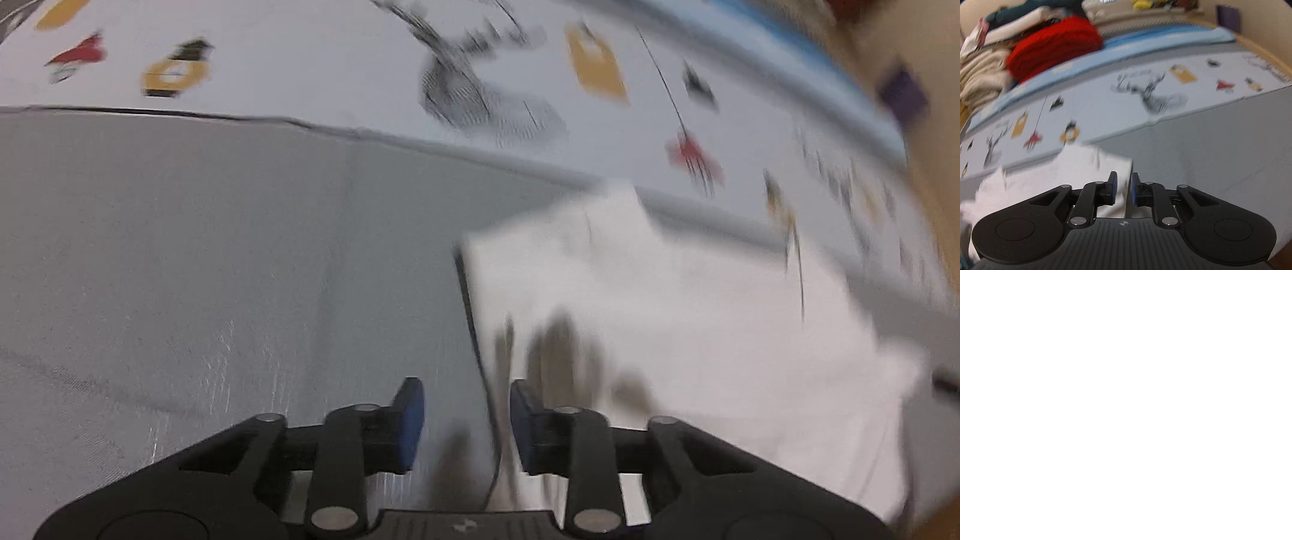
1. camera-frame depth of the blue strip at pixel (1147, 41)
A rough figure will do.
About 672 mm.
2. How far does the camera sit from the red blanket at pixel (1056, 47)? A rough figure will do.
About 669 mm.
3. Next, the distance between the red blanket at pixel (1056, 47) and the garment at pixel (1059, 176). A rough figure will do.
About 714 mm.
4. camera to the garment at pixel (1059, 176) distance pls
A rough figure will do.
About 309 mm.
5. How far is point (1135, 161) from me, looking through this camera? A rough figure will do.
About 300 mm.
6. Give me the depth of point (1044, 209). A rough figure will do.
About 61 mm.
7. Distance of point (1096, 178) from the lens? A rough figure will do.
About 290 mm.
